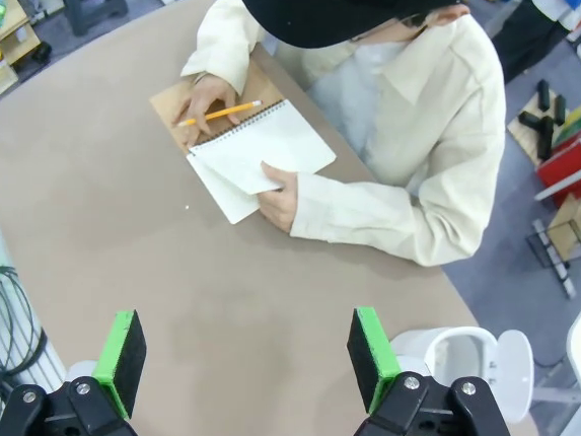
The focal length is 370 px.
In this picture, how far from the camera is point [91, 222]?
52.4 cm
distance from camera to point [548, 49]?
133.0 cm
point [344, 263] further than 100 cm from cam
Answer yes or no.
no
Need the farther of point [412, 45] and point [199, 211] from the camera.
point [199, 211]
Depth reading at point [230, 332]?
51.1 cm
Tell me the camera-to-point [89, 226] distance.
52.1 cm
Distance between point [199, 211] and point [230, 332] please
18.9 cm
